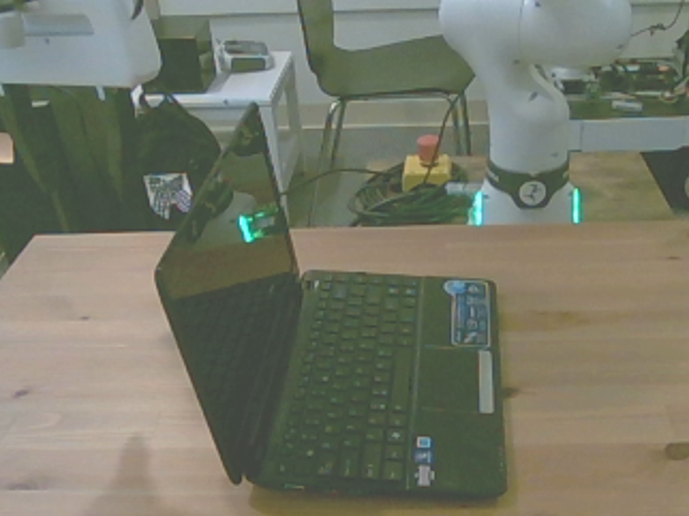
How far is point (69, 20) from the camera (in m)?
0.622
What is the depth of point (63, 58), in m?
0.639
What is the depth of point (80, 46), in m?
0.626
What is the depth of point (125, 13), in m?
0.608
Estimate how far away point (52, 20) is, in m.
0.628
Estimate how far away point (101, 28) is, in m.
0.610
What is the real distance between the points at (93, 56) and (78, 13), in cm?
3.1
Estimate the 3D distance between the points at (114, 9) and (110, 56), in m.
0.036
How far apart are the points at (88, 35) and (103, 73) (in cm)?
2.9
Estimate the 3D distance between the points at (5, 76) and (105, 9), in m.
0.134
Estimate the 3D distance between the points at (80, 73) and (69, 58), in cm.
1.3
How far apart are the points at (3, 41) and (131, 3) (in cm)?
12.6
